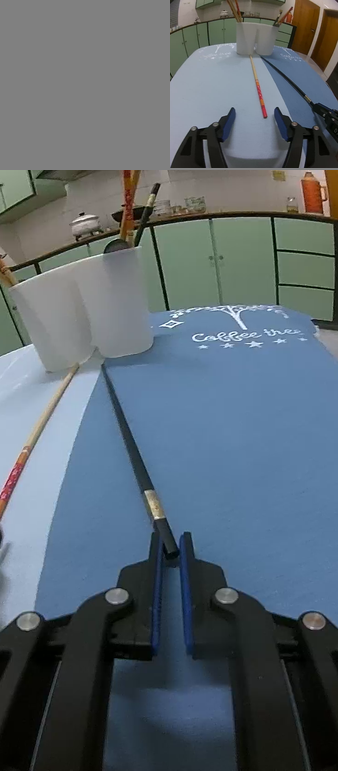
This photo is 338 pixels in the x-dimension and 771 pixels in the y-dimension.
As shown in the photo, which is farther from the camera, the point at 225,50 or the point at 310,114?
the point at 225,50

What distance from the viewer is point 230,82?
171mm

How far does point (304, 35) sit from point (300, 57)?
2.39 metres

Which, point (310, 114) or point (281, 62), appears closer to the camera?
point (310, 114)

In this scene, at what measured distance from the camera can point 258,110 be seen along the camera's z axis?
130 mm

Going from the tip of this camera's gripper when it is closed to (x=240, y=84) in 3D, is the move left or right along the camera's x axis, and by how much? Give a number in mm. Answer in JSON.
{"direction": "left", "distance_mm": 30}

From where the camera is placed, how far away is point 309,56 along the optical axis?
214.6 cm

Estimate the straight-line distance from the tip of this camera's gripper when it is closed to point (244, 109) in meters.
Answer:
0.02

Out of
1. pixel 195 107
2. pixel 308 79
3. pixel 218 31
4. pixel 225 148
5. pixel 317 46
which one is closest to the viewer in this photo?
pixel 225 148

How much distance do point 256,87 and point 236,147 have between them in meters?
0.12

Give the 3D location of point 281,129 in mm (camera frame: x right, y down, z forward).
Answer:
(33, 54, 78)

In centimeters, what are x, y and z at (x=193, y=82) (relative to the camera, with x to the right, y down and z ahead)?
(-15.6, -0.6, 15.9)

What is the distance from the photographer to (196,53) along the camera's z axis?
29.0cm

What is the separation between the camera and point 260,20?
1.30 meters

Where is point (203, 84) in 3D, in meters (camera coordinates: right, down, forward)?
(-0.117, 0.000, 0.158)

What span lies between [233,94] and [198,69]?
0.496 feet

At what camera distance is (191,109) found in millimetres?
110

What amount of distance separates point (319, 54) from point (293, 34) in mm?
1280

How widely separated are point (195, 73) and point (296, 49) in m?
2.75

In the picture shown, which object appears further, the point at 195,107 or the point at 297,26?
the point at 297,26

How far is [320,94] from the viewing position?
0.571ft

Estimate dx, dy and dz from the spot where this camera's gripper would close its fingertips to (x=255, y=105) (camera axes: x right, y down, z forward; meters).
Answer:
(0.002, -0.004, 0.008)

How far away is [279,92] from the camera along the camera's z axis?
0.538ft

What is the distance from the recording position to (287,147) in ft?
0.28

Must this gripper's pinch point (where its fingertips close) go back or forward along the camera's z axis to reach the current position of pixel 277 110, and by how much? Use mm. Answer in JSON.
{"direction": "back", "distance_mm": 22}

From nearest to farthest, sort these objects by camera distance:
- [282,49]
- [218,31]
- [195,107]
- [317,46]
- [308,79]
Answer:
[195,107]
[308,79]
[282,49]
[218,31]
[317,46]

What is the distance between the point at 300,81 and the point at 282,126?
170 millimetres
